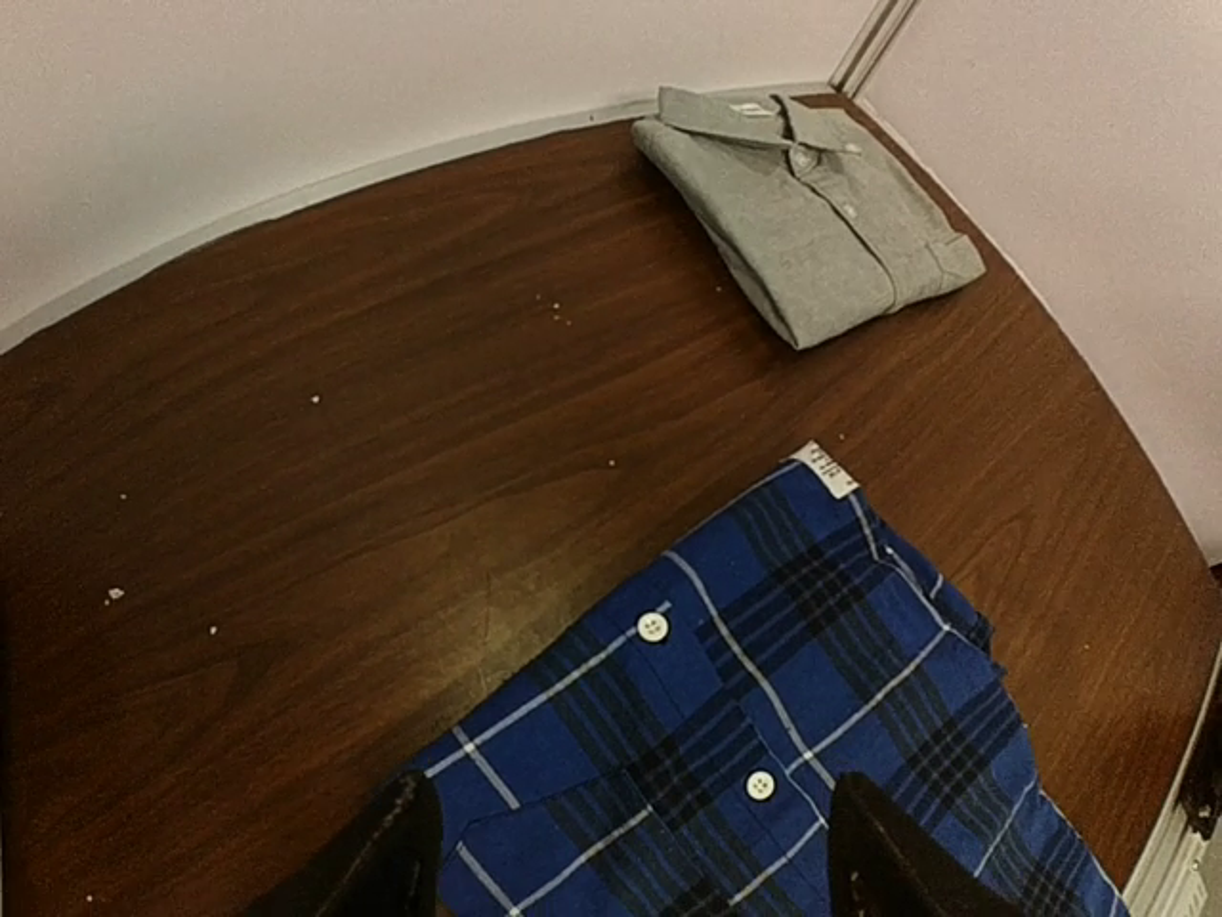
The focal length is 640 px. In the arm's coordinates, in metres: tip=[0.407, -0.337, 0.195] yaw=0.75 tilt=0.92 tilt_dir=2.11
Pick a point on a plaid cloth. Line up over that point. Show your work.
Plaid cloth: pixel (821, 654)
Going straight down, the gripper lands at: (523, 789)
Error right in the picture ≈ 0.134 m
Error up in the picture ≈ 0.061 m
Picture right, in the arm's axes = (cos(yaw), sin(yaw)) = (cos(0.75), sin(0.75)) = (0.732, 0.682)
Picture up, in the arm's axes = (-sin(yaw), cos(yaw)) = (-0.682, 0.732)
Move = error right × picture right + error up × picture up = 0.134 × (0.732, 0.682) + 0.061 × (-0.682, 0.732) = (0.056, 0.136) m
Goal = tip + move = (0.407, -0.337) + (0.056, 0.136) = (0.463, -0.201) m
Length of the move = √(0.056² + 0.136²) = 0.147 m
Already lined up (within 0.02 m)? 0.147 ≥ 0.02, so no
